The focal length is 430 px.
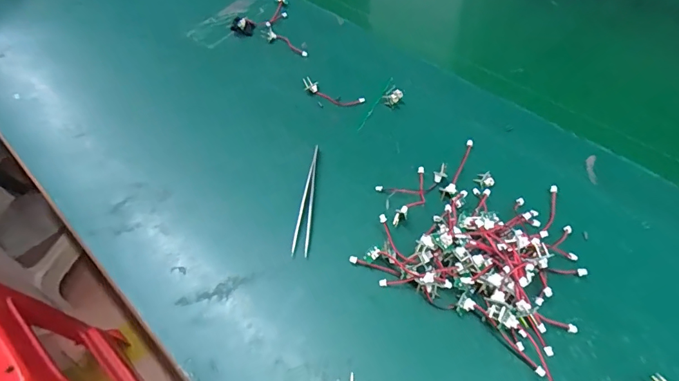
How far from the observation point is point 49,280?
42.54 inches

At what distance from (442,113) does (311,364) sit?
248mm

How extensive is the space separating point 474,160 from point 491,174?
1.9cm

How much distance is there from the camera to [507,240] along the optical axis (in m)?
0.29

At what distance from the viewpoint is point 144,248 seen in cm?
32.8

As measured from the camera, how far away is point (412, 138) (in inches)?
14.99

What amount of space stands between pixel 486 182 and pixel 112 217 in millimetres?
301

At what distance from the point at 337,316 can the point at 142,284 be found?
140 mm

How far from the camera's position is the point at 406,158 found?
1.199 ft

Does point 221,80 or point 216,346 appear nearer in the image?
point 216,346

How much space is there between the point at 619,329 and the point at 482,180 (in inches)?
5.35

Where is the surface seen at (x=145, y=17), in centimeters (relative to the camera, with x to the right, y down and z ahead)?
(-28.3, -25.3, 63.0)

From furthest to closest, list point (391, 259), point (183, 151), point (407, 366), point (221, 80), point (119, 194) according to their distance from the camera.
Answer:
point (221, 80)
point (183, 151)
point (119, 194)
point (391, 259)
point (407, 366)

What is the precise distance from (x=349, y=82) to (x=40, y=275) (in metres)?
1.02

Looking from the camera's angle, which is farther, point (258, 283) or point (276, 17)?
point (276, 17)

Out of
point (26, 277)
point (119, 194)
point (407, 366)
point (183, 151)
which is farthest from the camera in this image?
point (26, 277)

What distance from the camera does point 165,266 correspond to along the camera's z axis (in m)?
0.32

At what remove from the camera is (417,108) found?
40.6 cm

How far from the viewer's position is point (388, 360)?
10.48 inches

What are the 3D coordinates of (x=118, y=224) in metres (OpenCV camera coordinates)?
(-0.175, 0.027, 0.343)

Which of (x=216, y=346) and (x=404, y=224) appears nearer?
(x=216, y=346)

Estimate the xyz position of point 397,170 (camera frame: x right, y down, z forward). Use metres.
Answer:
(0.048, -0.017, 0.356)

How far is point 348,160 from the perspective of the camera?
14.44 inches
